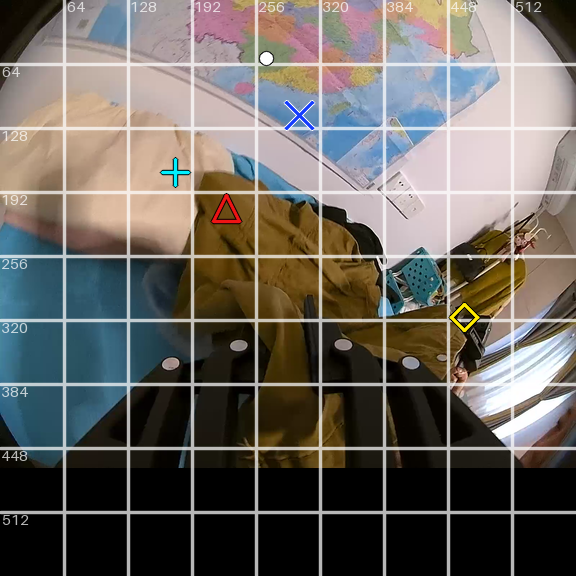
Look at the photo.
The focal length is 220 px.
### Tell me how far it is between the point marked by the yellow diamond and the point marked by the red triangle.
Roughly 1417 mm in a straight line.

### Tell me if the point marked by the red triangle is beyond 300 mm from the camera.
no

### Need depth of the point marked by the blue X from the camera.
About 381 mm from the camera.

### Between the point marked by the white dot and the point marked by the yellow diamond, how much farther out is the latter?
695 mm, approximately.

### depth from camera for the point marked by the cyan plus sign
That's 240 mm.

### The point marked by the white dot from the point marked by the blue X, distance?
Roughly 138 mm.

